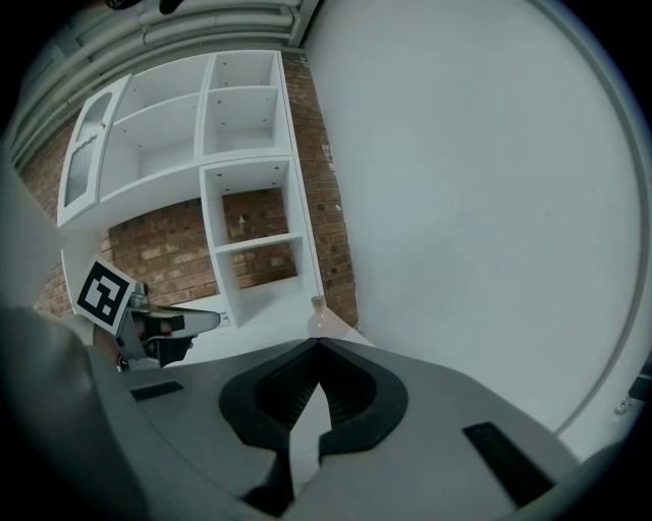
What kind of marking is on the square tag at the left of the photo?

It has a black and white blocky pattern, like a printed fiducial marker.

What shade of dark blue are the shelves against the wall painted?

They're white, not dark blue.

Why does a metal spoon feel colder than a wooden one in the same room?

Metal conducts heat away from your hand faster than wood does.

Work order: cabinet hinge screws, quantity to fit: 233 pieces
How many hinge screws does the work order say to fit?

The work order says to fit 233 hinge screws.

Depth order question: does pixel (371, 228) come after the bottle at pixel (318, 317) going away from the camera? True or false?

true

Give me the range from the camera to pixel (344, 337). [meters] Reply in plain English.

It's 0.327 meters away.

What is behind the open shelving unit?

A brick wall is behind the shelving unit.

